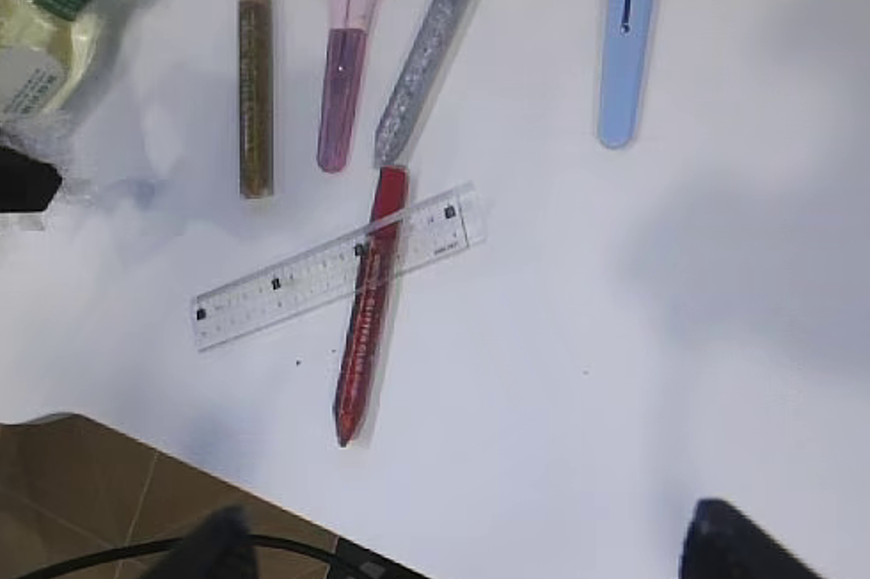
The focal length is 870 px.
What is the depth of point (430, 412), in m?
0.394
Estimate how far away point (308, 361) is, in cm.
42.0
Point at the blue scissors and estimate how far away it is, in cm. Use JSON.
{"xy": [627, 13], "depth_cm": 37.2}
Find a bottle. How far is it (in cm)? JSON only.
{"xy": [2, 39], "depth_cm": 45.1}
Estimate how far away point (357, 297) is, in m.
0.400
